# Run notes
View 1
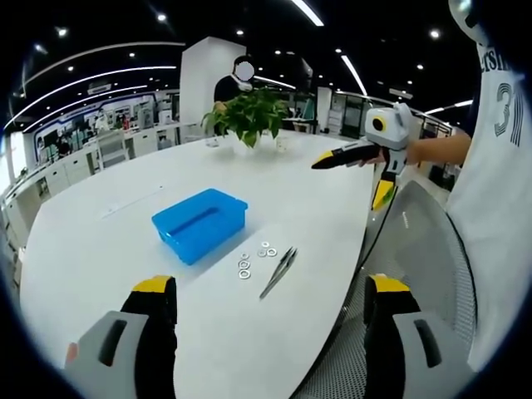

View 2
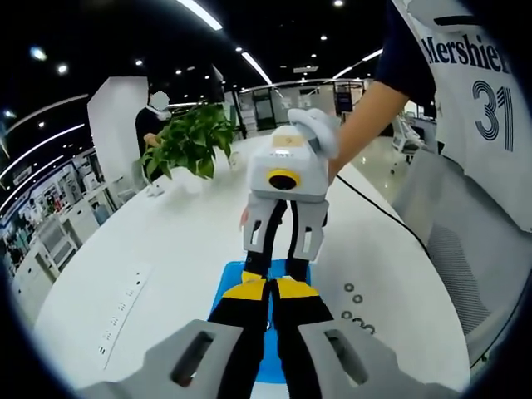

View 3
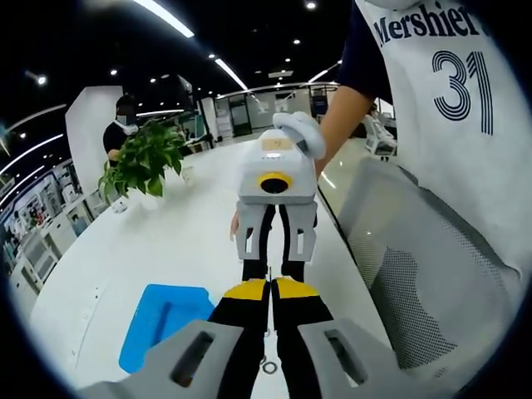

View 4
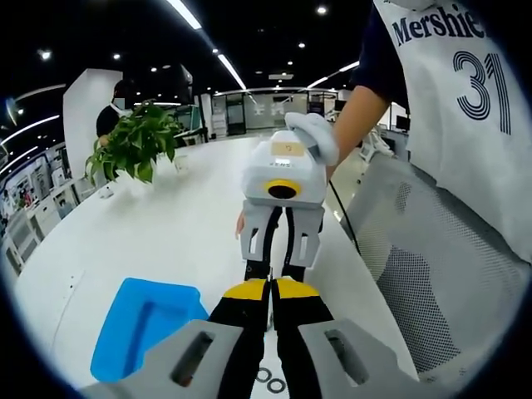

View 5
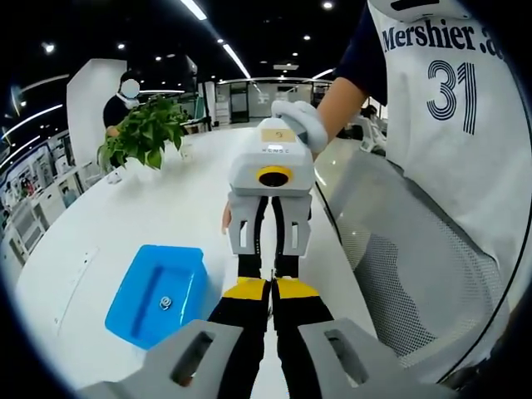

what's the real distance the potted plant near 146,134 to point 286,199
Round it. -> 21 inches
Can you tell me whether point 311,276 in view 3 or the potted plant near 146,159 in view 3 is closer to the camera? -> point 311,276 in view 3
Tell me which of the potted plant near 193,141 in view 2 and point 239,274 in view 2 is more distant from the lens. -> the potted plant near 193,141 in view 2
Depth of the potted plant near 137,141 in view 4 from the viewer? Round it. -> 15 inches
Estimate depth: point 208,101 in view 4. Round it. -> 198 inches
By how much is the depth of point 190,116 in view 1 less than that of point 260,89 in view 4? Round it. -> 78 inches
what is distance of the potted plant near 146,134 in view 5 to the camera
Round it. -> 17 inches
